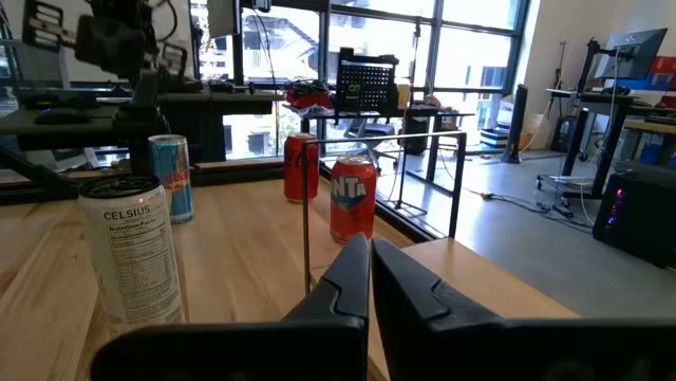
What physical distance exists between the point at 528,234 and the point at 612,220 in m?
0.586

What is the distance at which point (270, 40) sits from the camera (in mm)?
3516

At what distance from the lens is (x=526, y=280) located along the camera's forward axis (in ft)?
6.472

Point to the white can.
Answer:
(133, 259)

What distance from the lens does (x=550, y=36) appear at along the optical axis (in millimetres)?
4633

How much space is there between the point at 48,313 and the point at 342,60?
2.302 m

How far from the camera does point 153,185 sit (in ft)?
0.833

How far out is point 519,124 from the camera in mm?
4541

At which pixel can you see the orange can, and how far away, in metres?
(354,199), 0.480 metres

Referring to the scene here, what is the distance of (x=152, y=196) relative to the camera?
0.251m

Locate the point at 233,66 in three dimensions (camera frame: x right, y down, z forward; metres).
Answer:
(-0.517, -0.586, 1.598)

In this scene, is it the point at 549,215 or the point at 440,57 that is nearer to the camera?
the point at 549,215

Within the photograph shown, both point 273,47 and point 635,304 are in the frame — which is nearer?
point 635,304

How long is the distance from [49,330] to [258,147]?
10.933 feet

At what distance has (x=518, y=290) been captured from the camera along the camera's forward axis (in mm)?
343

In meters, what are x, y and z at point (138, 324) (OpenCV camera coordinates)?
(-0.161, 0.104, 0.265)

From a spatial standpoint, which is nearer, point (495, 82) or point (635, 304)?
point (635, 304)

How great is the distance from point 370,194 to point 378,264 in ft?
1.330

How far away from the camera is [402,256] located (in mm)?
88
